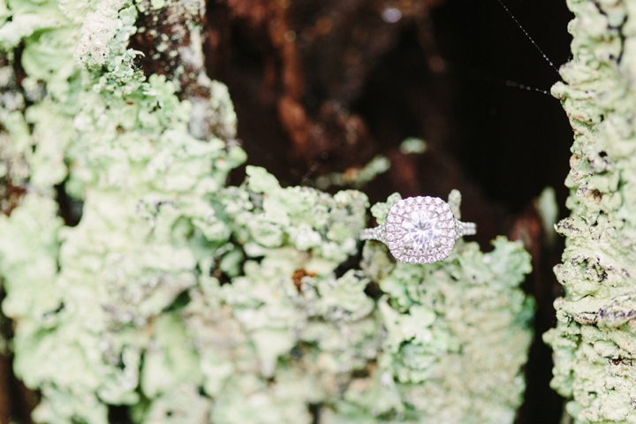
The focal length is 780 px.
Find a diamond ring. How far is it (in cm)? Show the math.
Position in the image: (420, 230)
Edges: (360, 235), (476, 226)
Size in pixels = √((476 − 360)² + (235 − 226)²) = 116 px
True size ≈ 2.0 cm
Depth = focal length × true size / size in pixels = 780 × 2.0 / 116 = 13.4 cm
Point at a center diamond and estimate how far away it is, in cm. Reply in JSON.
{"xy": [421, 230], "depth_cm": 13.4}
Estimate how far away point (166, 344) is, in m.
0.16
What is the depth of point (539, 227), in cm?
15.4
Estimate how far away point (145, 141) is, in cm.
14.3
